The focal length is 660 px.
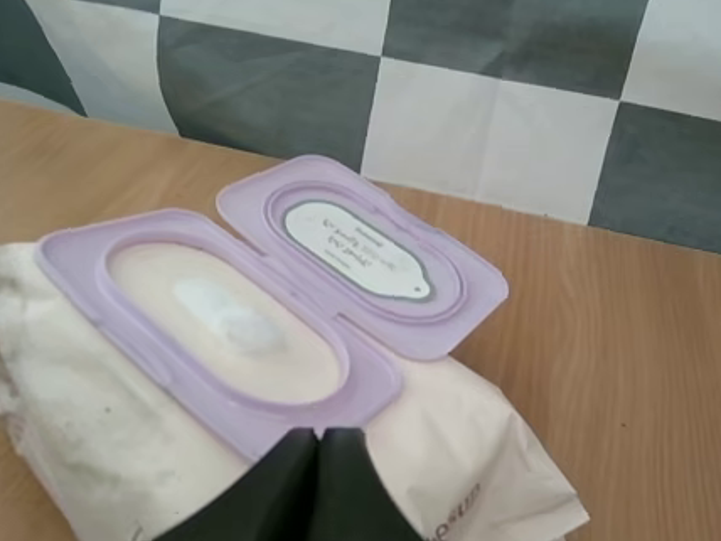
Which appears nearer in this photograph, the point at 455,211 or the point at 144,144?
the point at 455,211

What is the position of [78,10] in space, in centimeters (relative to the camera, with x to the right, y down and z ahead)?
(-19.8, -18.2, 46.9)

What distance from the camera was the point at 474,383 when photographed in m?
0.211

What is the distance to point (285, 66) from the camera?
44.2 cm

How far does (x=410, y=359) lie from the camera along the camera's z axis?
8.32 inches

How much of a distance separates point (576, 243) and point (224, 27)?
0.893 feet

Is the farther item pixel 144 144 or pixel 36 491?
pixel 144 144

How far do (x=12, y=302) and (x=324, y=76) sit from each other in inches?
11.28

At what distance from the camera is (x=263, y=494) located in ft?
0.283

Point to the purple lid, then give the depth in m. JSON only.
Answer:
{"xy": [361, 253], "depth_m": 0.252}

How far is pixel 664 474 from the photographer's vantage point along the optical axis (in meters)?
0.259

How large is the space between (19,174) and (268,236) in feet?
0.814

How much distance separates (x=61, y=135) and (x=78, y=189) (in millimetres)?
77

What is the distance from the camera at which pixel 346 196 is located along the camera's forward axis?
27.6 centimetres

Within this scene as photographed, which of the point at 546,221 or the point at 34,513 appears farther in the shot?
the point at 546,221

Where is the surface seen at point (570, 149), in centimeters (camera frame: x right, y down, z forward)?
(13.4, -7.8, 41.1)

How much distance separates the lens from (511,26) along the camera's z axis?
0.398 meters

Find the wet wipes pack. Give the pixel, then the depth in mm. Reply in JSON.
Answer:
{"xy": [91, 407], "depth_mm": 176}

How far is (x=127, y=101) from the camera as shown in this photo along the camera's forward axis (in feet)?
1.606
